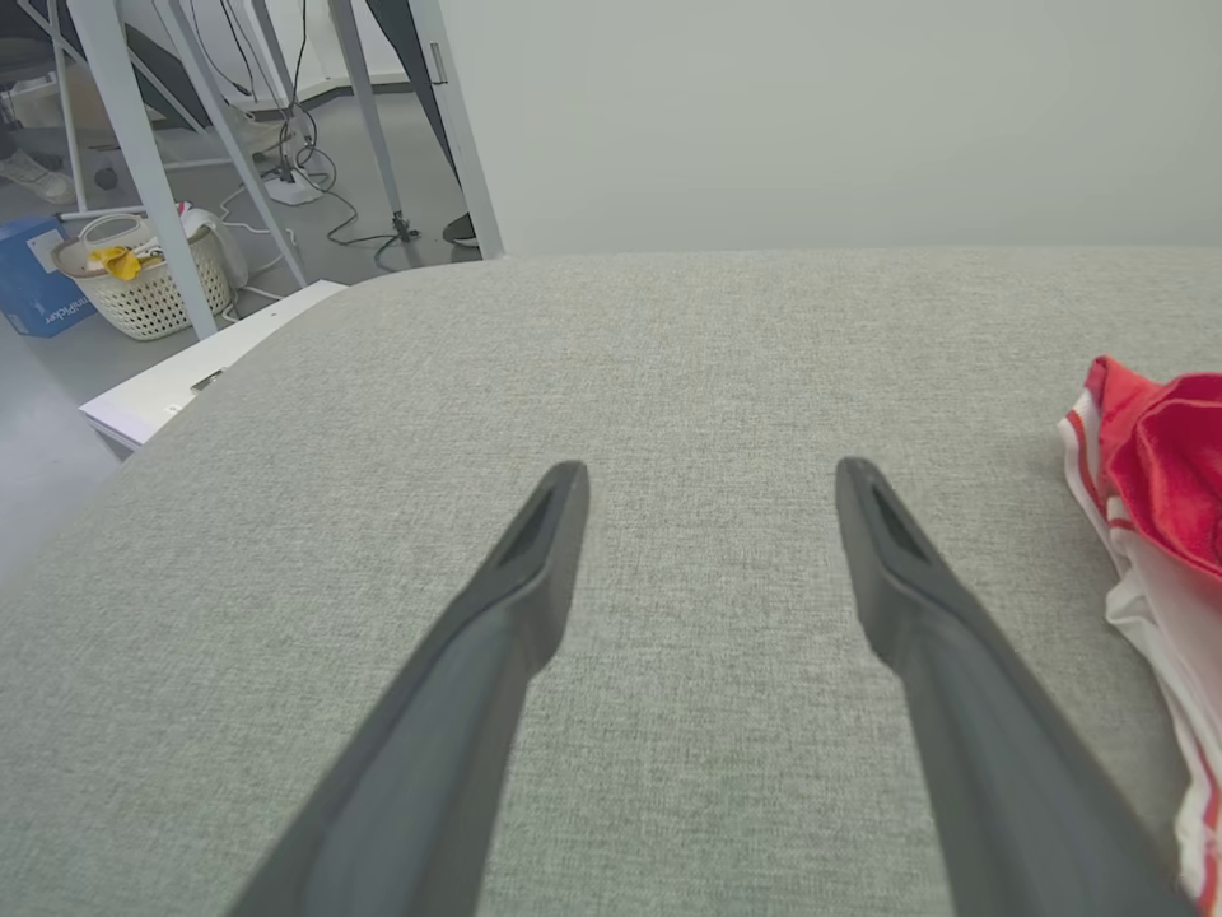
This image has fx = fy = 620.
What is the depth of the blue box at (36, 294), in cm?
101.8
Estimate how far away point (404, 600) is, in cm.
19.2
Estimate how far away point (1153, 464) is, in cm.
16.2
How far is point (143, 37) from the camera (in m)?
1.606
